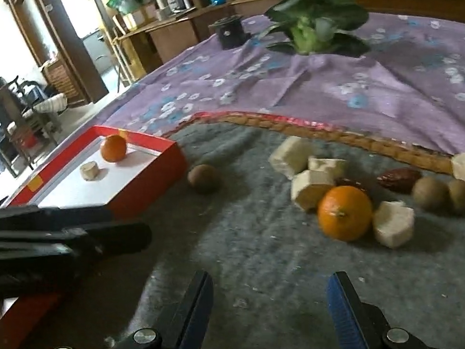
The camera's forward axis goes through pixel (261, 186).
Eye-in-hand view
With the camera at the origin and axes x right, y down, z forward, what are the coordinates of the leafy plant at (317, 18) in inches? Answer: [2.8, -10.3, 13.7]
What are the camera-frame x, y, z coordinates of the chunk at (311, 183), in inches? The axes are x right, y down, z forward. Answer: [1.2, -0.5, 7.4]
